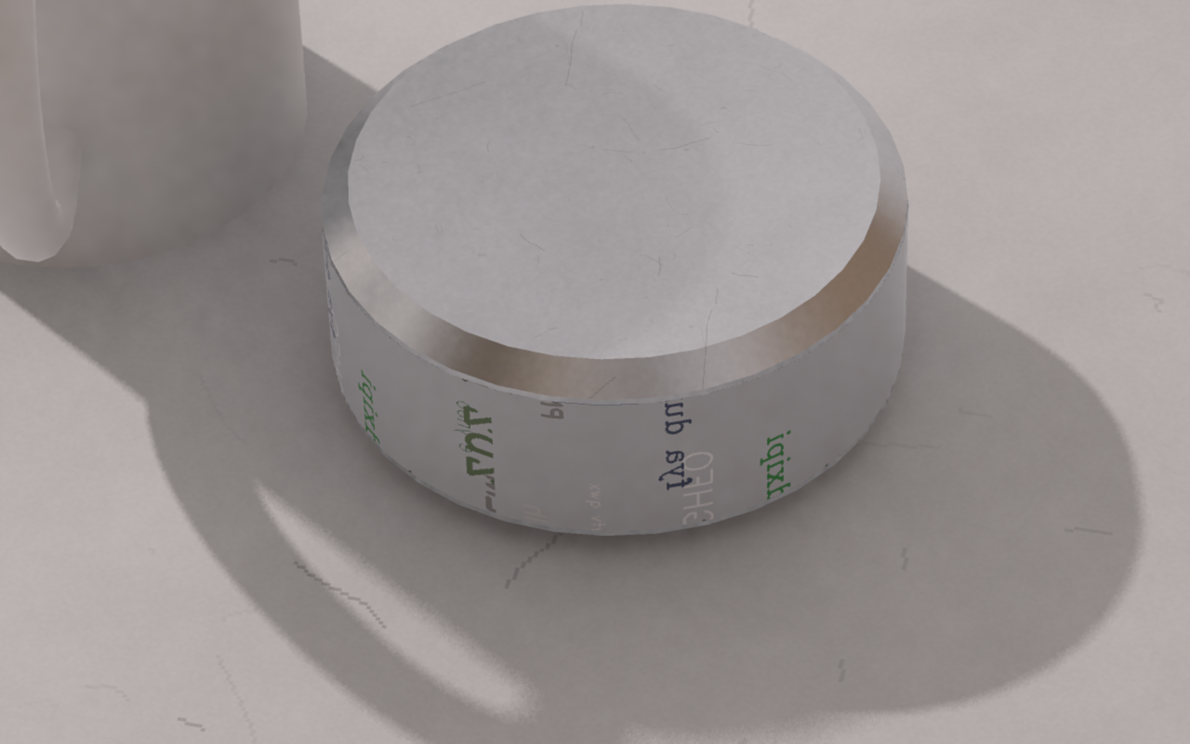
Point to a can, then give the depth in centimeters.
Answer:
(616, 269), 74.0 centimeters

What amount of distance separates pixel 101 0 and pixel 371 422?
7.3cm

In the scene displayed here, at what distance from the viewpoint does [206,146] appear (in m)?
0.788

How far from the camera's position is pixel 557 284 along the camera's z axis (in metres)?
0.738

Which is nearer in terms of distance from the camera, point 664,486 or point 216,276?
point 664,486

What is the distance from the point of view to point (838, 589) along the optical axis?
743mm

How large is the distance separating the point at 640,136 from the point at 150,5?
74mm

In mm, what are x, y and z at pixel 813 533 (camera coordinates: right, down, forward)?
(31, 23, 751)

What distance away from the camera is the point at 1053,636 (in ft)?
2.411

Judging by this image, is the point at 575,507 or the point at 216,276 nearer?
the point at 575,507

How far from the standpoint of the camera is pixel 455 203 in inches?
29.57

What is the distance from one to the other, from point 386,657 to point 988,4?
0.168m

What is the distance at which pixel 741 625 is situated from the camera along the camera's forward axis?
738 mm

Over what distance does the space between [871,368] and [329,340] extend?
85 millimetres

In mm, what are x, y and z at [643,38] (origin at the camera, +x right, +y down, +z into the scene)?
(7, -50, 777)

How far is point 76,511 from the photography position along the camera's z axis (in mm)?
757

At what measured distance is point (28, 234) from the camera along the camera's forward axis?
29.32 inches
